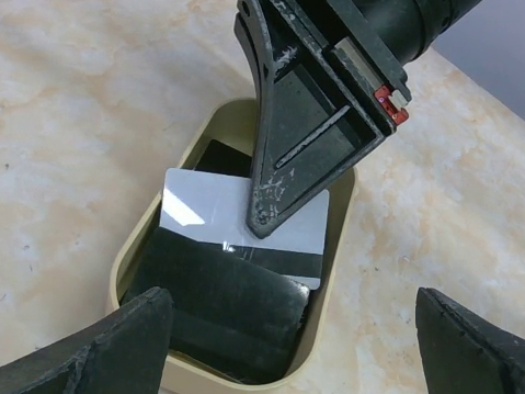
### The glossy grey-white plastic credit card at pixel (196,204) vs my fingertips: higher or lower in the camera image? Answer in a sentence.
In the camera image, the glossy grey-white plastic credit card at pixel (196,204) appears higher than the fingertips.

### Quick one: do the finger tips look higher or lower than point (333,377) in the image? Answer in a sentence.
In the image, the finger tips appear higher than point (333,377).

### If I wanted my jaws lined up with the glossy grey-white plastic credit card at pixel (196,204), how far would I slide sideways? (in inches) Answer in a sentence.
Relative to the jaws, the side-to-side position of the glossy grey-white plastic credit card at pixel (196,204) is 1.9 inches left.

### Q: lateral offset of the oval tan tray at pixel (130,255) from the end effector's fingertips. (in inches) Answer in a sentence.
Centering the tool tip on the oval tan tray at pixel (130,255) calls for a sideways translation of 3.0 inches left.

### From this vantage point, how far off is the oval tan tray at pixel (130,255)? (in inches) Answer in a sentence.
Along the camera's viewing axis, the oval tan tray at pixel (130,255) is 8.7 inches out.

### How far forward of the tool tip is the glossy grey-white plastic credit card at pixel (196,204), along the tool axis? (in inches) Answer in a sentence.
Along the gripper's pointing direction, the glossy grey-white plastic credit card at pixel (196,204) lies ahead of the fingertips by 3.4 inches.

